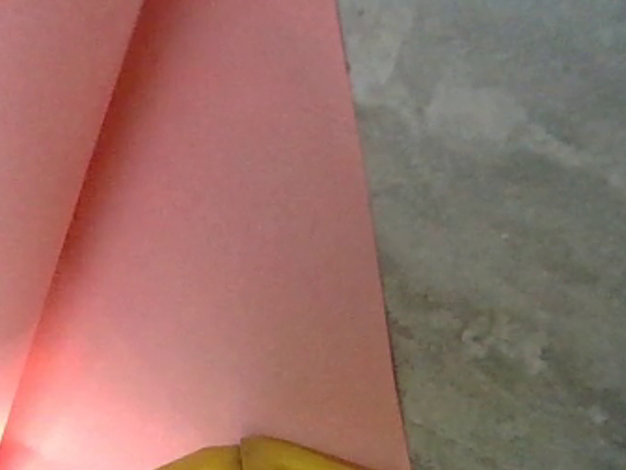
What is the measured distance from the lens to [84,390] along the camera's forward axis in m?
0.107

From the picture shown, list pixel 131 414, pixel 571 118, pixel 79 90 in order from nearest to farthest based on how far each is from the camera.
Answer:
1. pixel 571 118
2. pixel 79 90
3. pixel 131 414

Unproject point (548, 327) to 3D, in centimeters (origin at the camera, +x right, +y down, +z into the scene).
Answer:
(2.0, 0.8, 6.6)

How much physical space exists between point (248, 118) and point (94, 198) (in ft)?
0.090

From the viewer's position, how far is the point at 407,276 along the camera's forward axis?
72mm

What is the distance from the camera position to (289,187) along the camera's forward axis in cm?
7.4

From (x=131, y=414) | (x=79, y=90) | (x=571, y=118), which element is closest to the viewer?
(x=571, y=118)

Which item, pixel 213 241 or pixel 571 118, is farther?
pixel 213 241

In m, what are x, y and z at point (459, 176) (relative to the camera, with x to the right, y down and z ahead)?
(0.013, -0.005, 0.065)

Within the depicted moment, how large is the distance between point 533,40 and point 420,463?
4.6 cm

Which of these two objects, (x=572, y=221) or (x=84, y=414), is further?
(x=84, y=414)

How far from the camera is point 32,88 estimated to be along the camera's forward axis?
8.3cm

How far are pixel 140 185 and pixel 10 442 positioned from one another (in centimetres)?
6.9

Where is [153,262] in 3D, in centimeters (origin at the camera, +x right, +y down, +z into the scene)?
(-2.0, 0.3, 8.8)

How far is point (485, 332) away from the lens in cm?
6.9

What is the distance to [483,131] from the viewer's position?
6.2 centimetres

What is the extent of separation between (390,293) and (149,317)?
3.5cm

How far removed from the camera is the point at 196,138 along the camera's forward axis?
0.077m

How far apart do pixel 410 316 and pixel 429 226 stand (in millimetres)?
10

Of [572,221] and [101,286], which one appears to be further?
[101,286]

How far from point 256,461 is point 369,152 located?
39mm

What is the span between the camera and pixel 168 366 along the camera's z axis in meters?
0.094

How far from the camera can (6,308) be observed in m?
0.101
